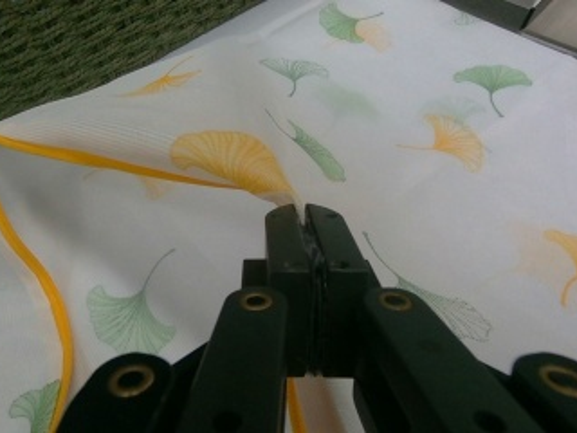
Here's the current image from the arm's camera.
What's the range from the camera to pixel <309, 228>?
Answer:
Around 11.2 centimetres.
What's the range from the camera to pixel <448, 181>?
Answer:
Around 26.2 centimetres.
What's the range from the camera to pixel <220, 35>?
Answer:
Around 34.7 centimetres.
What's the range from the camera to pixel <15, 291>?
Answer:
Around 21.2 centimetres.
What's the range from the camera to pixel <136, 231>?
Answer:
Around 23.4 centimetres.
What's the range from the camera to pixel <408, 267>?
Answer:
Around 22.5 centimetres.
